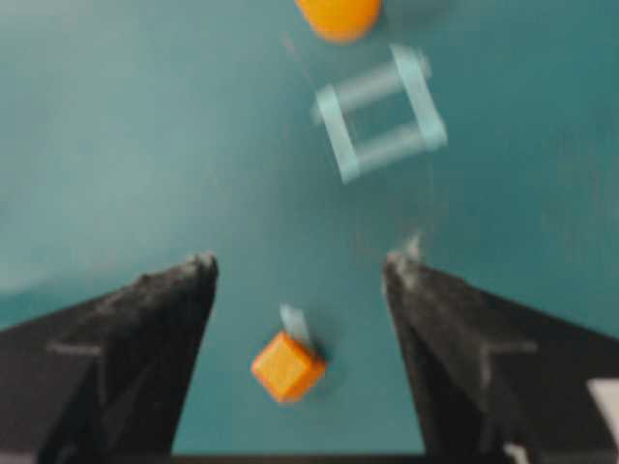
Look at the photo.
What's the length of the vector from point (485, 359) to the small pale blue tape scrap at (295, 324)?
10.4 in
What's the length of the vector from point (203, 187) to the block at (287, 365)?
4.9 in
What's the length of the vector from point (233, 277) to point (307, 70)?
5.1 in
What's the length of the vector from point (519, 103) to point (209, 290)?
8.8 in
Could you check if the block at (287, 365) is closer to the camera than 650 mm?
Yes
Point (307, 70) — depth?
14.6 in
